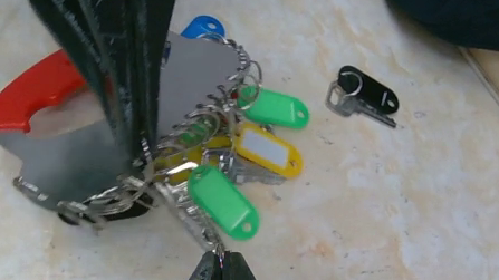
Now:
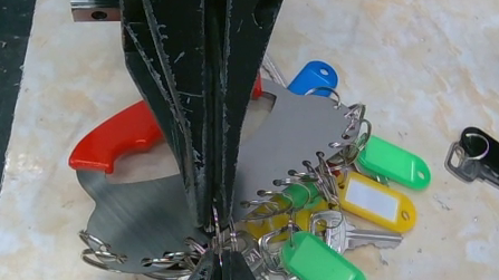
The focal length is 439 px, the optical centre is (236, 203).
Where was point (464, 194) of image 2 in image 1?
[344, 128]
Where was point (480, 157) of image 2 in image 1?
[355, 93]
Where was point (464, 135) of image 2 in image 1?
[340, 74]
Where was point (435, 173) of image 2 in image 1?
[317, 112]
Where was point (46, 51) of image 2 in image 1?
out of view
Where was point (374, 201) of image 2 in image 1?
[263, 145]
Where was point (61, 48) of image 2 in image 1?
out of view
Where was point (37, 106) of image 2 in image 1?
out of view
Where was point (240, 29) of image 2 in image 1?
moved
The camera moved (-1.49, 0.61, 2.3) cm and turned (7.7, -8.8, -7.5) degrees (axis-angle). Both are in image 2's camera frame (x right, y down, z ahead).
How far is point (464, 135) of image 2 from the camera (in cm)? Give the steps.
Same point in image 1: (340, 74)
Lens distortion: small
Corrected for the turn = (340, 74) rotated by (-7.7, 8.8, 7.5) degrees = (423, 150)
Shift in x = 423 - 464 = -41 px
Pixels from centre = 423 - 236 = 187 px
Depth = (focal length × move right - pixels from centre × move ahead) / shift = (439 × (-1.49) - 187 × 2.3) / (-41) = (-654.11 - 430.1) / (-41) = -1084.21 / (-41) = 26.4 cm
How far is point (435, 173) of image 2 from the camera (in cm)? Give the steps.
Same point in image 1: (317, 112)
Lens distortion: small
Corrected for the turn = (317, 112) rotated by (-7.7, 8.8, 7.5) degrees = (395, 186)
Shift in x = 395 - 435 = -40 px
Pixels from centre = 395 - 236 = 159 px
Depth = (focal length × move right - pixels from centre × move ahead) / shift = (439 × (-1.49) - 159 × 2.3) / (-40) = (-654.11 - 365.7) / (-40) = -1019.81 / (-40) = 25.5 cm
